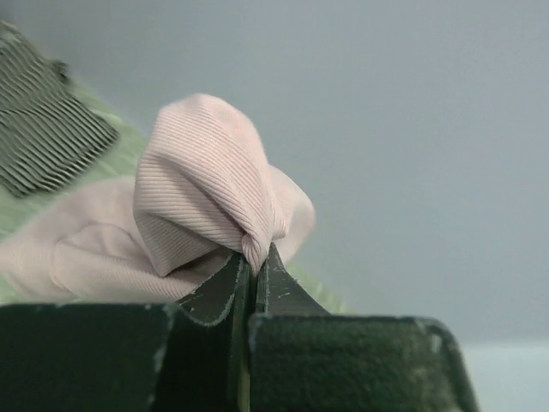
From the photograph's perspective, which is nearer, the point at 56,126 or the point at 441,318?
the point at 56,126

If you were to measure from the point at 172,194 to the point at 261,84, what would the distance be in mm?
420

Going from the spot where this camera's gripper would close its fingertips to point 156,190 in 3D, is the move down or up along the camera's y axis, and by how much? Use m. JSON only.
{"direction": "up", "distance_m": 0.024}

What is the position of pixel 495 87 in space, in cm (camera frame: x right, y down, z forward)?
(26.8, -14.5, 40.1)

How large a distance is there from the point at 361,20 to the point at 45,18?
506 millimetres

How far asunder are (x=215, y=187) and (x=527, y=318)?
2.708 feet

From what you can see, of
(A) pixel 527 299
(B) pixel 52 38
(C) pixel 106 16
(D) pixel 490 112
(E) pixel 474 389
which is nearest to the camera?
(D) pixel 490 112

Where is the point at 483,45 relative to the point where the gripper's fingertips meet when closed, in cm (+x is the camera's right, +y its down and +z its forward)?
(24.3, -20.2, 22.6)

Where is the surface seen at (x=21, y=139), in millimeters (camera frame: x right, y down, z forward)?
(-374, -102, 494)

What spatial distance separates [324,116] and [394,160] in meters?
0.128

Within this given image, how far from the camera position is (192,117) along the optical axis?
123mm

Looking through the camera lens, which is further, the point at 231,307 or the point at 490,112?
the point at 490,112

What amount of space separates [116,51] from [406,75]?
452mm

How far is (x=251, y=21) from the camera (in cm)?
43.8

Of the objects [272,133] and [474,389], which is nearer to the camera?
[272,133]

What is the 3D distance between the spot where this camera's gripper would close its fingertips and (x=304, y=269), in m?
0.690

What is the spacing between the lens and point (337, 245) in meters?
0.718

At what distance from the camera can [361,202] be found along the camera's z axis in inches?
23.80

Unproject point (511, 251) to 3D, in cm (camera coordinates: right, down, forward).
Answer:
(41.1, 7.4, 57.2)

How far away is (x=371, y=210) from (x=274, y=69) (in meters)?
0.300

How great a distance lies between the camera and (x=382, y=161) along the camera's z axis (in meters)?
0.529

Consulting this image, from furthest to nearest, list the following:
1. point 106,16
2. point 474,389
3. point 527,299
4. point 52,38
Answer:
point 474,389, point 527,299, point 52,38, point 106,16

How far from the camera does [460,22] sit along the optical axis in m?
0.367

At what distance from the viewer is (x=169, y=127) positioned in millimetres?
120

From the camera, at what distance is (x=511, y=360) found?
0.739m

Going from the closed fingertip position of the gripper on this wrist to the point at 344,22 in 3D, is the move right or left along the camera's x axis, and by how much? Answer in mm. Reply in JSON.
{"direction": "right", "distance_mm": 92}

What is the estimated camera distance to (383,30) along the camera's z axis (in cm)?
39.6
